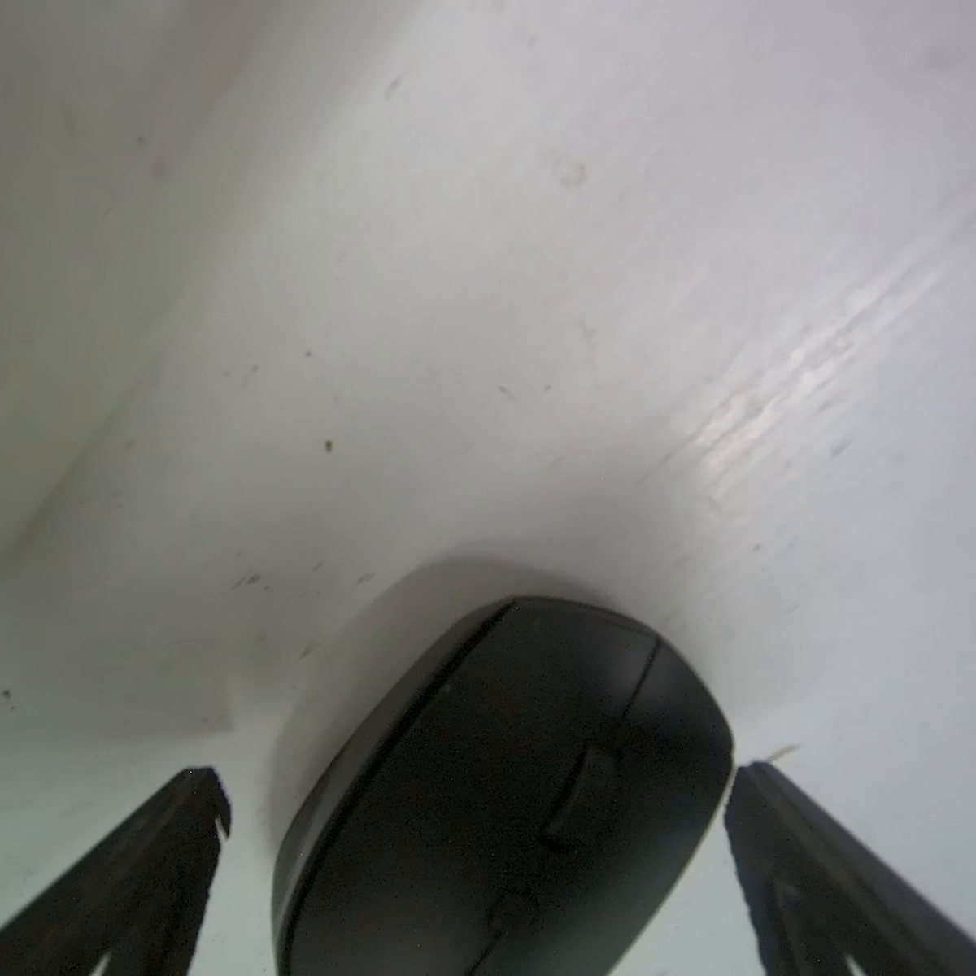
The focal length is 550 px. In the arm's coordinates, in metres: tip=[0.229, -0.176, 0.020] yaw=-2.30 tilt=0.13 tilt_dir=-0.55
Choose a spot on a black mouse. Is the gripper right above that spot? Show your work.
Black mouse: at (496, 831)
Spot straight below the gripper: (480, 790)
Offset right in the image: about 0.003 m
Offset up in the image: about -0.004 m
Image right, in the arm's axes = (cos(yaw), sin(yaw)) = (cos(-2.30), sin(-2.30)) = (-0.666, -0.746)
Image up, in the arm's axes = (-sin(yaw), cos(yaw)) = (0.746, -0.666)
Move = offset right * image right + offset up * image up = 0.003 * (-0.666, -0.746) + (-0.004) * (0.746, -0.666) = (-0.005, 0.000) m
New position = tip + move = (0.229, -0.176) + (-0.005, 0.000) = (0.224, -0.176) m
Distance to move = sqrt((-0.005)^2 + 0.000^2) = 0.005 m
Lined up (within 0.02 m)? 0.005 < 0.02, so yes
